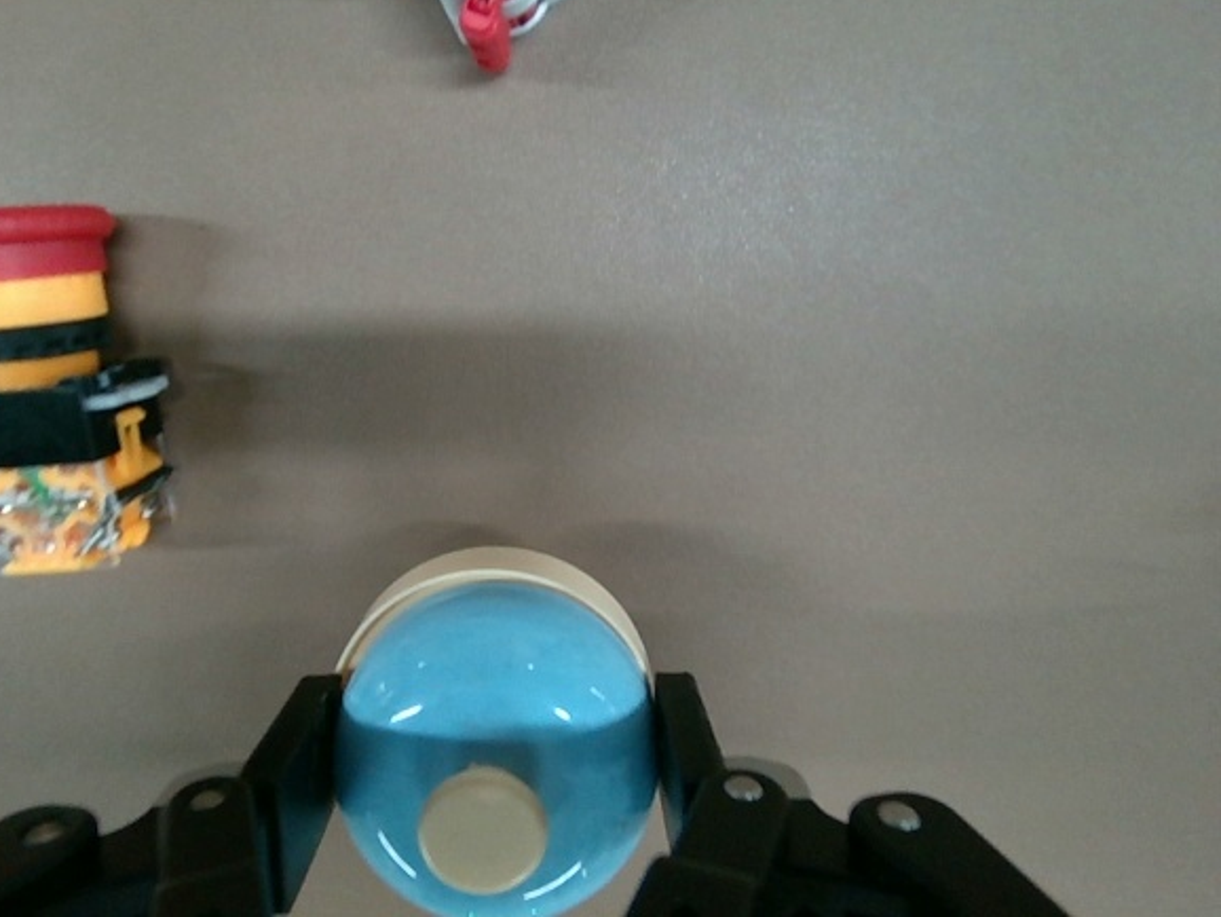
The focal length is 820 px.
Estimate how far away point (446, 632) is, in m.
0.135
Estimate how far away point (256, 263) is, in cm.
19.0
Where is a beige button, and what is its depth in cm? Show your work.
Location: (486, 827)
Opposite edges: (428, 859), (539, 803)
Size in the image = √((539 − 428)² + (859 − 803)²) = 124 px
Actual size ≈ 1.8 cm
Distance = focal length × actual size / size in the image = 820 × 1.8 / 124 = 11.9 cm
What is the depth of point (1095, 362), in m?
0.187
